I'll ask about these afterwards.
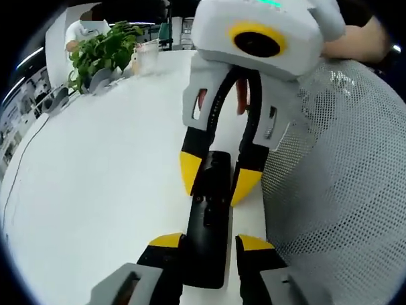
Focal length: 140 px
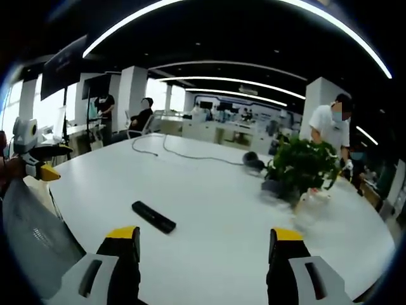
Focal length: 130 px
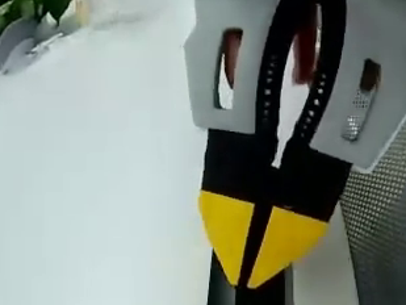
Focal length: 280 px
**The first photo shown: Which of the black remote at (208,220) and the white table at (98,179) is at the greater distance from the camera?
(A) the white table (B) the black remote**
A

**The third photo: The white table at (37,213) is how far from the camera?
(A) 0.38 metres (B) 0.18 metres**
B

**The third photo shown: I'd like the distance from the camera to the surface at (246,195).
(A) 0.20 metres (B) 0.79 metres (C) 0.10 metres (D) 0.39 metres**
C

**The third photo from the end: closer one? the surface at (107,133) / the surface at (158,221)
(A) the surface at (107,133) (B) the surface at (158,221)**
B

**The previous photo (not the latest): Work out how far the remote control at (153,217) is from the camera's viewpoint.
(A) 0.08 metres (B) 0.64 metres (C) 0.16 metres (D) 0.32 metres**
D

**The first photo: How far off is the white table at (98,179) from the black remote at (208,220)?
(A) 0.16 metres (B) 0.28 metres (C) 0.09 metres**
A

